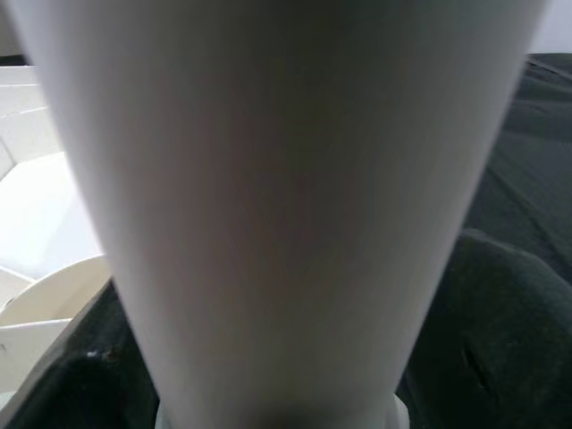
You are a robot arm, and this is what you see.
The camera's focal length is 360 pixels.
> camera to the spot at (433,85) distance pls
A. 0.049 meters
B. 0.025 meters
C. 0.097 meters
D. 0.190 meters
A
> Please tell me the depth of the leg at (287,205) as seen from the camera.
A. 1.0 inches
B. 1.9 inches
B
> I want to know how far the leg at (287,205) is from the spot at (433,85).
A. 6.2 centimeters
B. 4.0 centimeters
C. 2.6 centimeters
C
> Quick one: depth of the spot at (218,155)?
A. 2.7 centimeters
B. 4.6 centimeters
B
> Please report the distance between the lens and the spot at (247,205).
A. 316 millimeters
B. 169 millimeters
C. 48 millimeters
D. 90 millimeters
C
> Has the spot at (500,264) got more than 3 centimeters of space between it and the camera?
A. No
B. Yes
B
